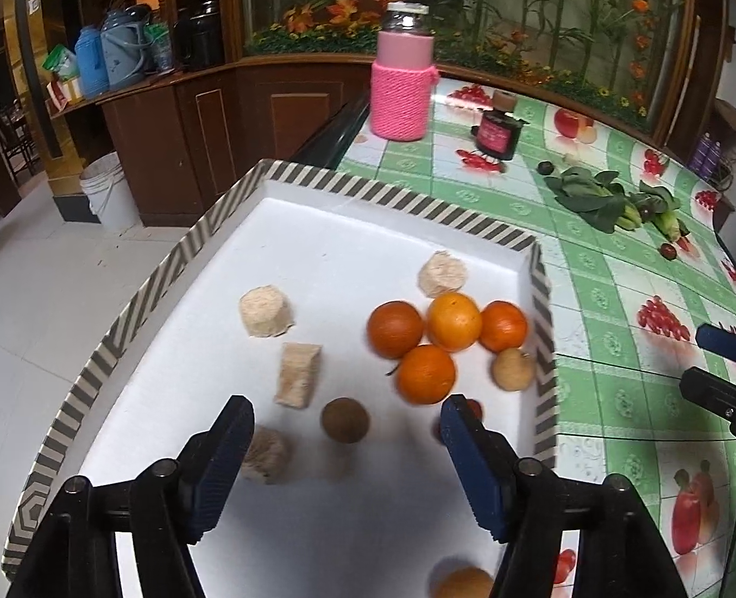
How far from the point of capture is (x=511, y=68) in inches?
37.29

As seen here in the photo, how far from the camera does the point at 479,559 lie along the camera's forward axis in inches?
4.67

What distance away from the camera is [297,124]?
118.2 cm

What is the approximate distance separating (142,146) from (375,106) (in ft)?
4.077

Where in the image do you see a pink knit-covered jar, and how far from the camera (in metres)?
(401, 87), 0.340 metres

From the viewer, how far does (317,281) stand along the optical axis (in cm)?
21.6

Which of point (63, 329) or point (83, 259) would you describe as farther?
point (83, 259)

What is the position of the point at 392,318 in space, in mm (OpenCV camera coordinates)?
(13, 10, 171)

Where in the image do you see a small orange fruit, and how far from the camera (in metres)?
(464, 586), 0.097 metres

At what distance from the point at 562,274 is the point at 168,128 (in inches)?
54.09

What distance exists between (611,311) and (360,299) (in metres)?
0.221

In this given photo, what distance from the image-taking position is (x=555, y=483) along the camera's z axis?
0.209 feet

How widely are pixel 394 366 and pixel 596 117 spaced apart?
4.453 feet

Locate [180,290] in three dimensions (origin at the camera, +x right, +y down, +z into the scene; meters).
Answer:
(-0.115, -0.006, 0.182)

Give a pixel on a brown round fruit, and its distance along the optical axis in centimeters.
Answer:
[345,419], 14.6 centimeters

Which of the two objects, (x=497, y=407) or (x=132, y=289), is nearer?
(x=497, y=407)

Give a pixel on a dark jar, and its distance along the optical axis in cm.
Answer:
[497,133], 37.5 cm

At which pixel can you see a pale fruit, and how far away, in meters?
(513,369), 0.171 meters

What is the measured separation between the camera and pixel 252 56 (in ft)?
3.235

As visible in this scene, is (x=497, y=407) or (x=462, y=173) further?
(x=462, y=173)

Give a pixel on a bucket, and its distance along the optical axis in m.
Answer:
(108, 190), 1.205 m

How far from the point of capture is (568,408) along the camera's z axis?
179 millimetres

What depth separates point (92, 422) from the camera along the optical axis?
119mm
